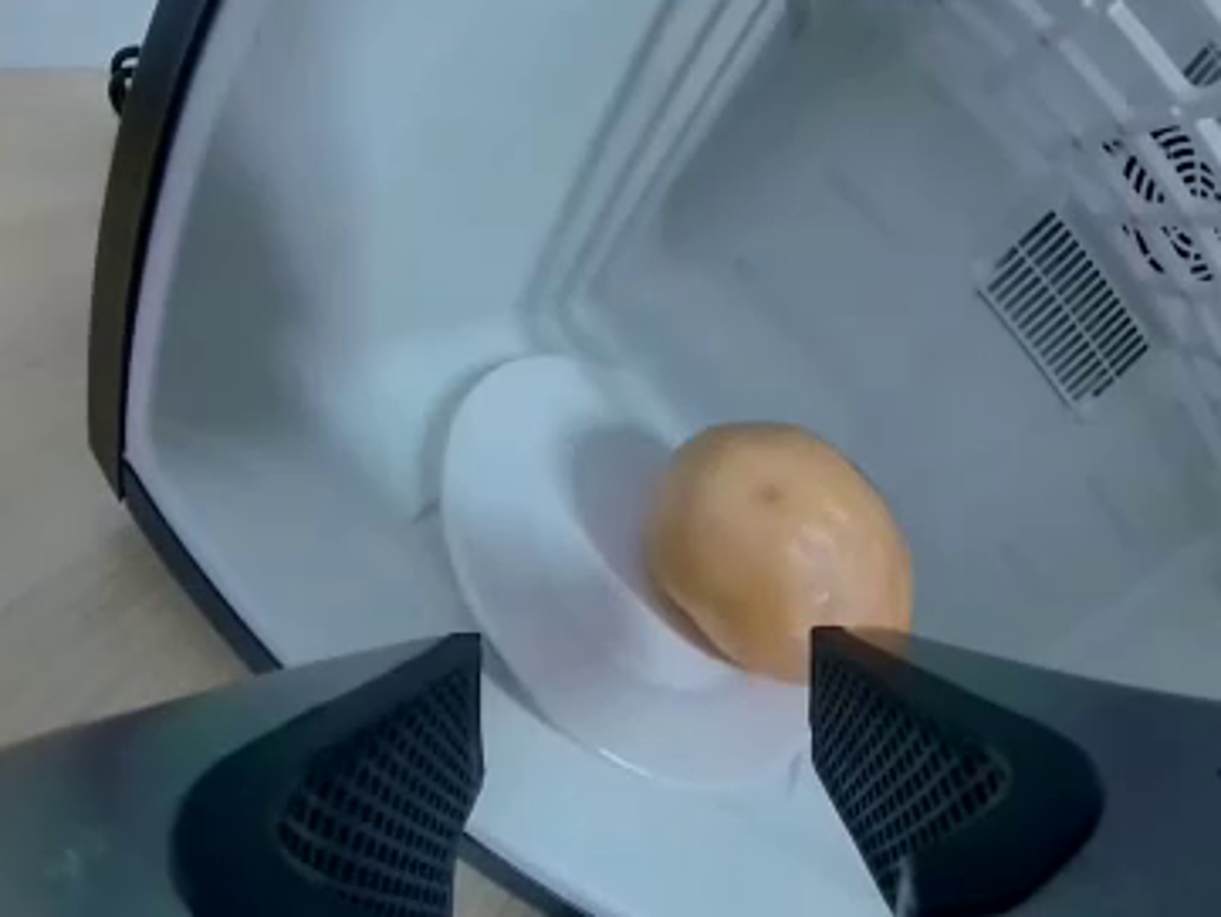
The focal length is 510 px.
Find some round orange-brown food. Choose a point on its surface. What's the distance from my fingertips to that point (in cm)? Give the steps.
Where the fingertips would meet: pixel (680, 622), depth ~ 11.0 cm
Round orange-brown food: pixel (769, 543), depth ~ 12.6 cm
Ahead = object depth - fingertip depth = 12.6 - 11.0 = 1.6 cm
Right of the fingertips ~ 2.4 cm
Down from the fingertips ~ -1.4 cm
Total distance = sqrt(ahead**2 + right**2 + down**2) = sqrt(1.6**2 + 2.4**2 + (-1.4)**2) = 3.2 cm
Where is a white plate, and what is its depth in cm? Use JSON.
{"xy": [553, 475], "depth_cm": 15.2}
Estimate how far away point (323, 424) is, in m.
0.107
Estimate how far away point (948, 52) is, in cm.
17.3
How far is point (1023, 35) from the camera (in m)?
0.158
